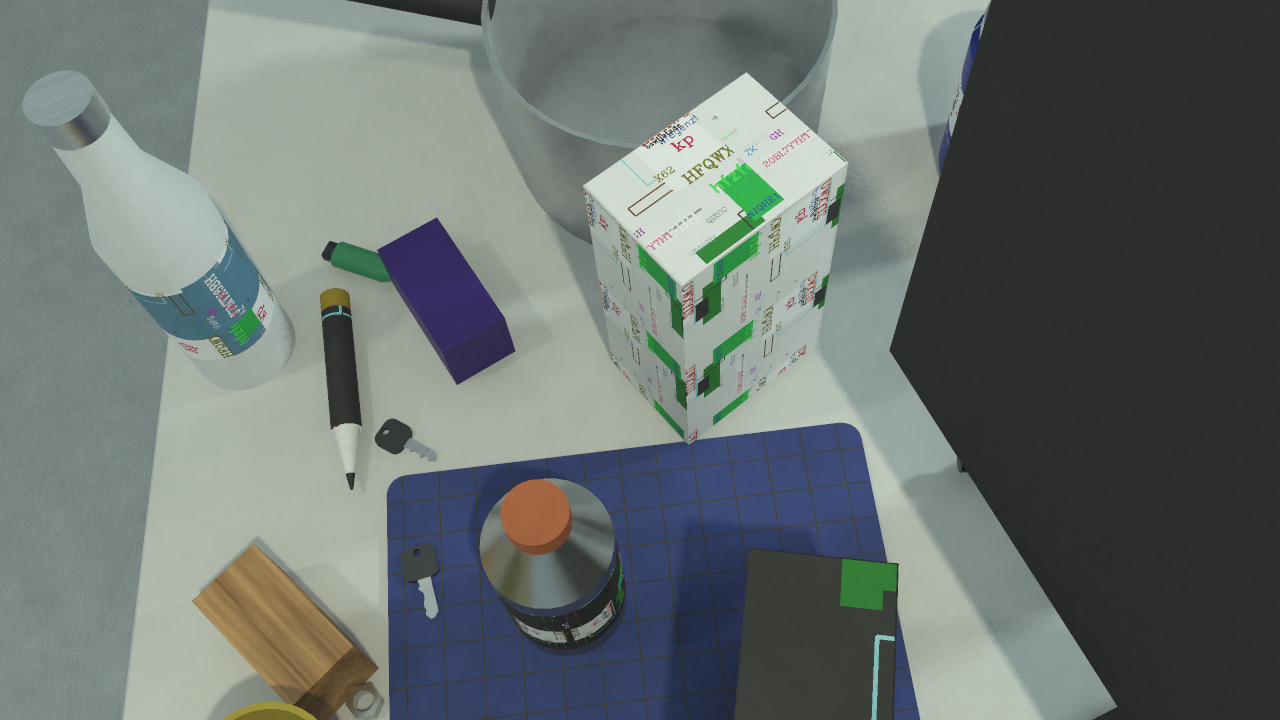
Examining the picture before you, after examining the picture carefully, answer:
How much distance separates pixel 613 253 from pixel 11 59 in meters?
1.63

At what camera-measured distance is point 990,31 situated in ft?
1.13

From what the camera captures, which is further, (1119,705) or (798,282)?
(798,282)

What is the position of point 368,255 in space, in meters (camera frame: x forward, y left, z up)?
(0.726, 0.165, 0.064)

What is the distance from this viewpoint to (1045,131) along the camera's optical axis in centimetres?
33.9

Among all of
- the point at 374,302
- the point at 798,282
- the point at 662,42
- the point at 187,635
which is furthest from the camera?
the point at 662,42

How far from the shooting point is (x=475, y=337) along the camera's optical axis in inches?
26.25

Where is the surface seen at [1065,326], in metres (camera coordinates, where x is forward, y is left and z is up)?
(0.375, -0.134, 0.011)

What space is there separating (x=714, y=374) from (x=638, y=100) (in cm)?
24.4

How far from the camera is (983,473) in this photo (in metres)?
0.49

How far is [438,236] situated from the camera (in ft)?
2.28

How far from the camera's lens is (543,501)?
51.5cm

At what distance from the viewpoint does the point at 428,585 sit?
25.14 inches

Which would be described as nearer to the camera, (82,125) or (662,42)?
(82,125)

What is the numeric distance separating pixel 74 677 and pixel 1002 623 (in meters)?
1.17

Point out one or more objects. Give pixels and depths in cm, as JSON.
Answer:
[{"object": "bottle", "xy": [555, 565], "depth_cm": 52.5}]

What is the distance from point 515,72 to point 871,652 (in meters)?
0.45

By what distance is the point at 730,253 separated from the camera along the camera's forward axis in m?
0.52
